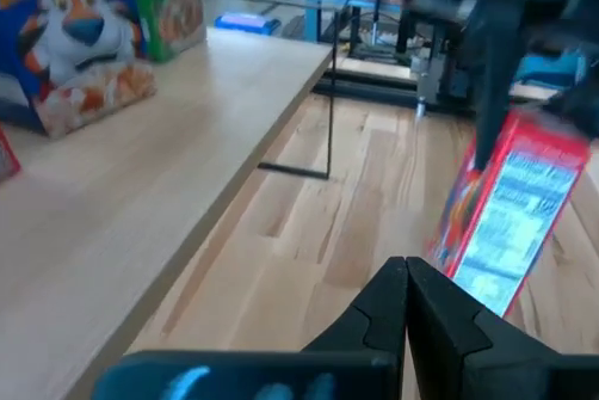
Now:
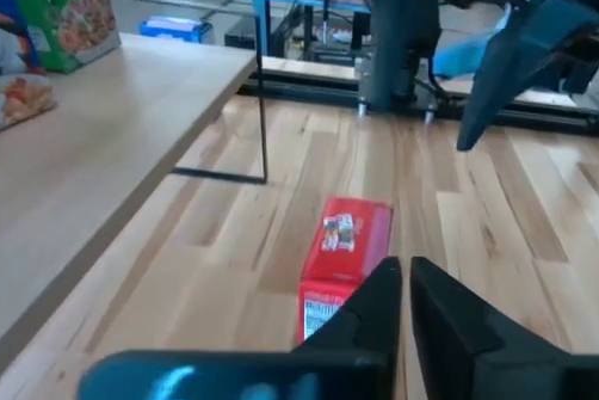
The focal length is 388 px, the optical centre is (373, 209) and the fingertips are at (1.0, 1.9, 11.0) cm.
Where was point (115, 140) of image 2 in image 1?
[205, 129]
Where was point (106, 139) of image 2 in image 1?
[198, 127]
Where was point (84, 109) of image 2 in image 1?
[178, 96]
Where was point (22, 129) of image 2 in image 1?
[127, 113]
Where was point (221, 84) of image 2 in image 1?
[303, 77]
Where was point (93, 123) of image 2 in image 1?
[186, 111]
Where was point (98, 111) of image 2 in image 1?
[192, 99]
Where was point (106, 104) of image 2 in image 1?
[197, 93]
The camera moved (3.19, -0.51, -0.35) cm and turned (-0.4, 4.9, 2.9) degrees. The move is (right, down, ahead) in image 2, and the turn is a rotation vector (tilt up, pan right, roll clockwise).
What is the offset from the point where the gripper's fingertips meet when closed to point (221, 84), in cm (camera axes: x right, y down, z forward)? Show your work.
Match in image 1: (303, 77)
Lens distortion: small
Corrected for the turn = (303, 77) rotated by (0.4, -4.9, -2.9) degrees = (261, 76)
Parallax in x = 261 - 221 = 40 px
Pixels from centre = 261 - 373 = -112 px
Depth = (focal length * move right - pixels from centre * move ahead) / parallax = (388 * 3.19 - (-112) * (-0.35)) / 40 = (1237.72 - 39.2) / 40 = 1198.52 / 40 = 30.0 cm
Right of the camera ~ -11.9 cm
Down from the camera ~ -9.8 cm
From the fingertips = (right, down, depth) - fingertips = (-11.9, -9.8, 30.0) - (1.0, 1.9, 11.0) = (-12.9, -11.7, 19.0) cm
Between the fingers? no
